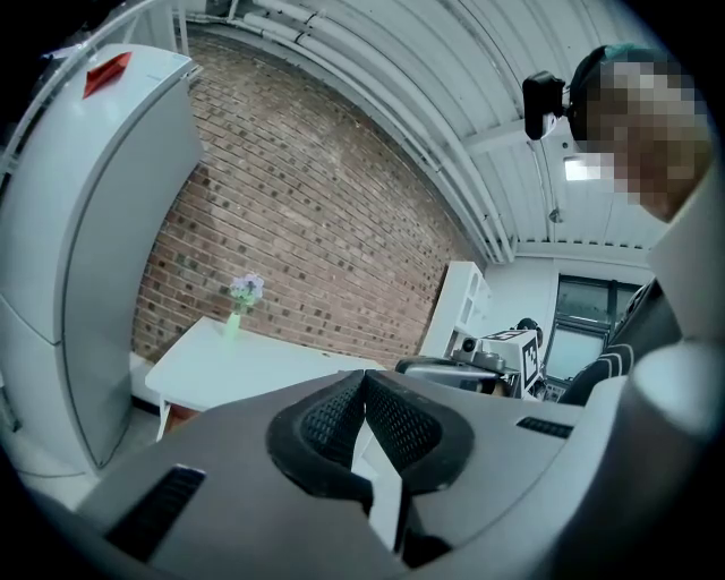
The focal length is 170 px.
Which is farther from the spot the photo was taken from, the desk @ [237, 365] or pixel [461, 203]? pixel [461, 203]
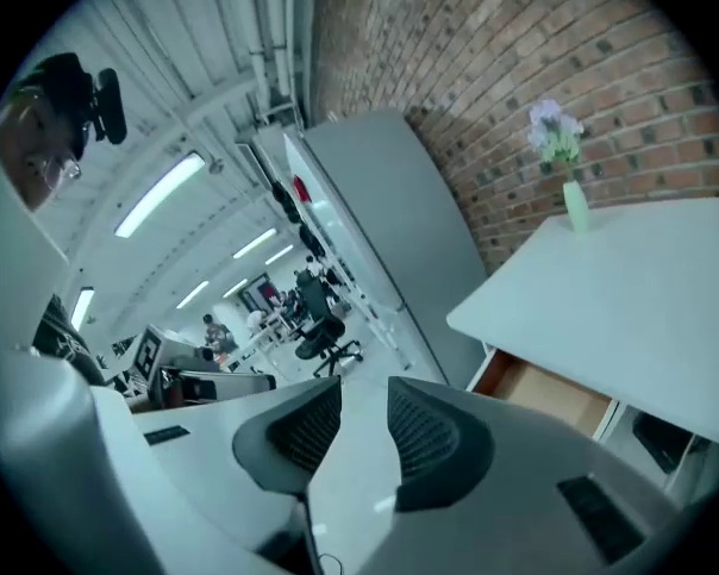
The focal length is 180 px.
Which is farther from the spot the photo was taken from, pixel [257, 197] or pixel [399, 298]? pixel [257, 197]
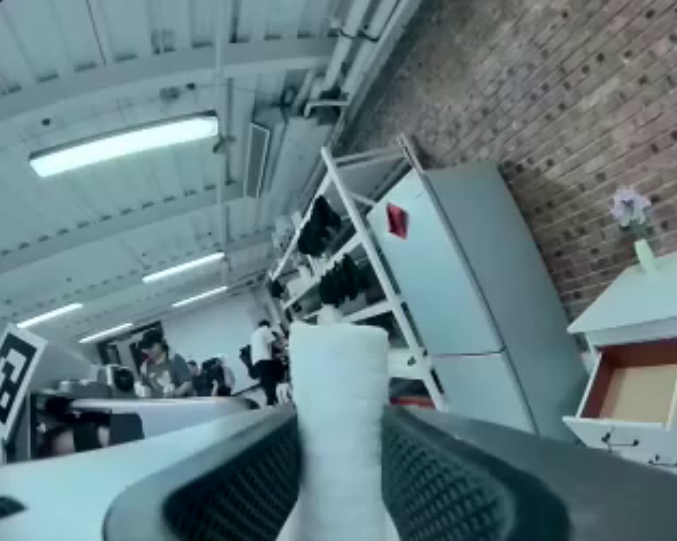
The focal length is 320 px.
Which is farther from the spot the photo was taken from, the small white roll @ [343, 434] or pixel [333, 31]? pixel [333, 31]
